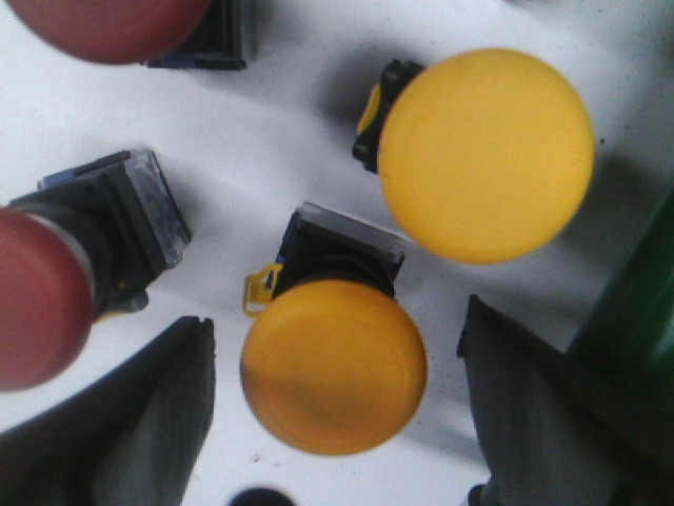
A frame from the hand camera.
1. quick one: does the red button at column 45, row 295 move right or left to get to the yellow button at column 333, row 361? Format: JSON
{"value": "right"}
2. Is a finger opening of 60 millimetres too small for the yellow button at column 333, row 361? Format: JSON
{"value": false}
